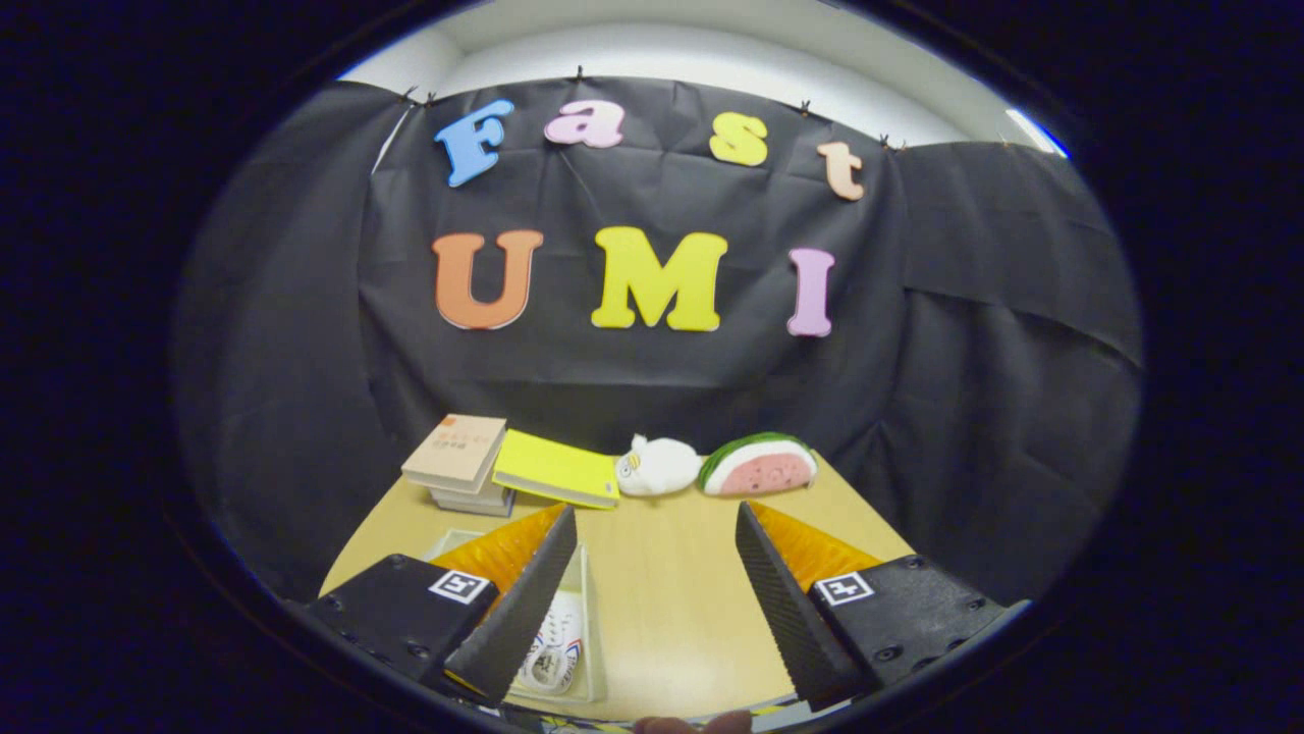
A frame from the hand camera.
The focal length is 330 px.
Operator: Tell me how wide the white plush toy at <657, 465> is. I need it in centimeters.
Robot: 18.7
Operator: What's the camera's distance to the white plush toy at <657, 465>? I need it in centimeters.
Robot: 66.2
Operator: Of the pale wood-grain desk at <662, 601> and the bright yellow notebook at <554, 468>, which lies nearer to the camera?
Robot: pale wood-grain desk
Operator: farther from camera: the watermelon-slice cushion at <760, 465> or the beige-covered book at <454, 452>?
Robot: watermelon-slice cushion
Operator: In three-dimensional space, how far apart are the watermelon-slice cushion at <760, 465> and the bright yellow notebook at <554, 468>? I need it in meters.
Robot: 0.432
